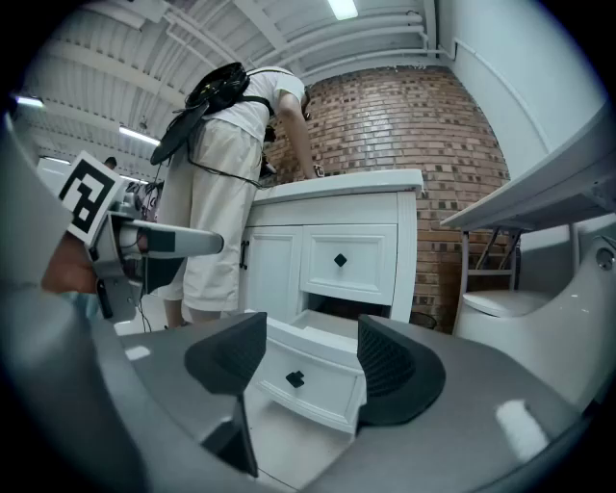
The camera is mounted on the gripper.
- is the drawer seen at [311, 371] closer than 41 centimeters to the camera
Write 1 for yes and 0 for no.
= 1
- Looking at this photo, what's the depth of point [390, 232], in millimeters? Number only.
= 357
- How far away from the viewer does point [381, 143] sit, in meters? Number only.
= 0.791
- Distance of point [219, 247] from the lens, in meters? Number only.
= 0.149
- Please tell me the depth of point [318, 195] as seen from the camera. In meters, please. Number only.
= 0.460
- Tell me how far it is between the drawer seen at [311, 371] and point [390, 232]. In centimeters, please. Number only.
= 36.2
